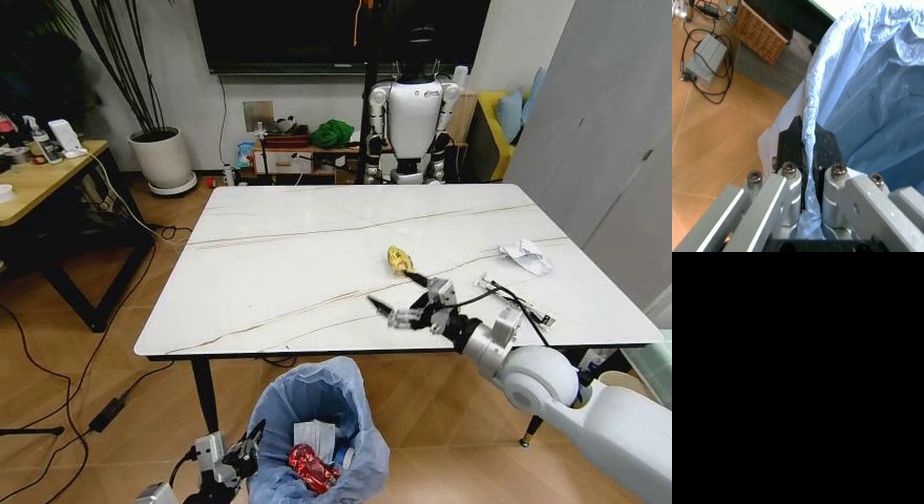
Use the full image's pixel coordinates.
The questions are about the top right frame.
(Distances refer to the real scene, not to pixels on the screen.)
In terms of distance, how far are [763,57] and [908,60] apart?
101.9 centimetres

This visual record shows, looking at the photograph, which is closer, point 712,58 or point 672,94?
point 672,94

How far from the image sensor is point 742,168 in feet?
2.843

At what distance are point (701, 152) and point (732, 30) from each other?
0.710 m

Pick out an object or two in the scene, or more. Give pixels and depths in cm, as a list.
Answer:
- wicker basket (760, 34): 98.2 cm
- crinkly blue bag (886, 94): 19.9 cm
- power adapter (707, 49): 95.7 cm

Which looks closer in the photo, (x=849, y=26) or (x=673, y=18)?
(x=849, y=26)

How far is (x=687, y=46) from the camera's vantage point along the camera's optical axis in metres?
0.942

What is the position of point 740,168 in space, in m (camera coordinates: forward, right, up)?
(0.860, -0.298, -0.165)

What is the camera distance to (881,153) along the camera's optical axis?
0.234 metres

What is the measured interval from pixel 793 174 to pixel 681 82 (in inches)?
38.92

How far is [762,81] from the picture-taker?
1.137 m

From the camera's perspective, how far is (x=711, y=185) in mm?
756

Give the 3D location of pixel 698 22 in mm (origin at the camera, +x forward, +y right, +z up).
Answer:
(1047, -628, 493)

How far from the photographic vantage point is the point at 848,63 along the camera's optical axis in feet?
0.518

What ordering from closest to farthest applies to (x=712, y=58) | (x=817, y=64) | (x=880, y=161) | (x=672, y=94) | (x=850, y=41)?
(x=817, y=64) < (x=850, y=41) < (x=880, y=161) < (x=672, y=94) < (x=712, y=58)

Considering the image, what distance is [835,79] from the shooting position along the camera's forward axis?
0.165 metres

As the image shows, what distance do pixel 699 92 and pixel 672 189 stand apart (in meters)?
0.393

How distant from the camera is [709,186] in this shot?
75.0 cm
